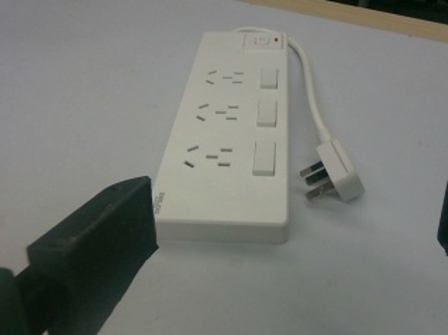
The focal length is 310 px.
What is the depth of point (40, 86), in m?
0.297
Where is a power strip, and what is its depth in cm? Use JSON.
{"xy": [220, 186], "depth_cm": 19.4}
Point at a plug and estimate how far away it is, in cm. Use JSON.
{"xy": [333, 169], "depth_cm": 19.3}
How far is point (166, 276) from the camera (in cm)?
18.4
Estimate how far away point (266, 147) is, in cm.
21.2
